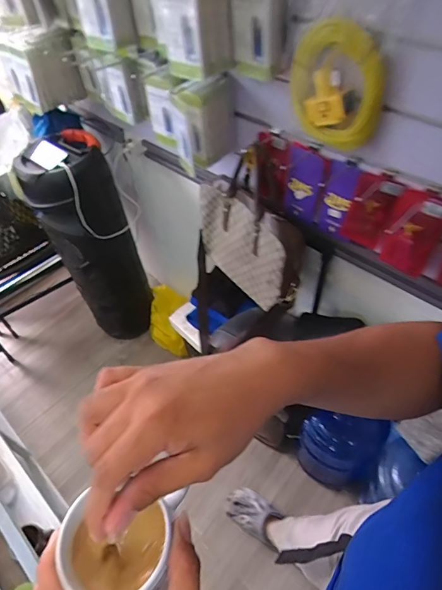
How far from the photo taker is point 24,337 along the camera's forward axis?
1796mm

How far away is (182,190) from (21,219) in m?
0.66

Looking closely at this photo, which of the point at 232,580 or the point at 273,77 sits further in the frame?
the point at 232,580

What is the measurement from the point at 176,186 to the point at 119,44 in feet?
1.53

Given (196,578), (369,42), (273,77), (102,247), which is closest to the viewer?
(196,578)

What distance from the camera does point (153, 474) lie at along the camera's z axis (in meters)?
0.24

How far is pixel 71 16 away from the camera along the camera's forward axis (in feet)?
2.98

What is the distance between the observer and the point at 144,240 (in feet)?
5.37

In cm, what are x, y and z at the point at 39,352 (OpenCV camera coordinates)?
(-82.5, 26.2, 172.8)

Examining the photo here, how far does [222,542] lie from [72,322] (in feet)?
3.79

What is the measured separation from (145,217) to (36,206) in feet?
1.37

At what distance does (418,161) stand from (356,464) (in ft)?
2.80

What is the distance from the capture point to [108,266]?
1416mm

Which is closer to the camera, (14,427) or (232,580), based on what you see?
(232,580)

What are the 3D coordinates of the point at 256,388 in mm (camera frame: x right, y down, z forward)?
(24, 65, 263)

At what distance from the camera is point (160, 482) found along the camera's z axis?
23.5 cm

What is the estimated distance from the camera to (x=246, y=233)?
937mm

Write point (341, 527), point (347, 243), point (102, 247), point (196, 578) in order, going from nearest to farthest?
point (196, 578)
point (341, 527)
point (347, 243)
point (102, 247)

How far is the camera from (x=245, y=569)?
118.1 cm

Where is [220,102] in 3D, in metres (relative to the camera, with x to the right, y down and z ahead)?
(-0.001, -0.422, 0.831)

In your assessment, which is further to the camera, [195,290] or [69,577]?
[195,290]

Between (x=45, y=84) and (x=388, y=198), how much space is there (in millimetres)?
943

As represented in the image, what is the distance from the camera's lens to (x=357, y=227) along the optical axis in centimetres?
81.2
